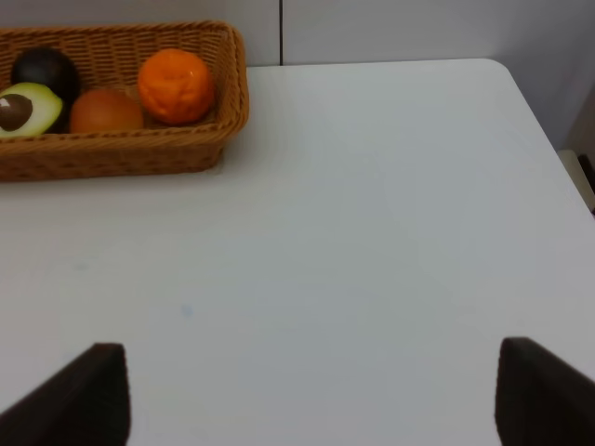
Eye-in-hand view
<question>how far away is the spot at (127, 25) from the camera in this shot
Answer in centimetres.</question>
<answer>Approx. 58.7 cm.</answer>
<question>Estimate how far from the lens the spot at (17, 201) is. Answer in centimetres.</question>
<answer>Approx. 51.4 cm.</answer>
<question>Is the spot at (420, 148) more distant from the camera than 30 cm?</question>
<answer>Yes.</answer>
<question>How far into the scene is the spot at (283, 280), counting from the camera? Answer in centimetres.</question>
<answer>Approx. 45.8 cm.</answer>
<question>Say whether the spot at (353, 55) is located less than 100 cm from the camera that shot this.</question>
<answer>Yes.</answer>
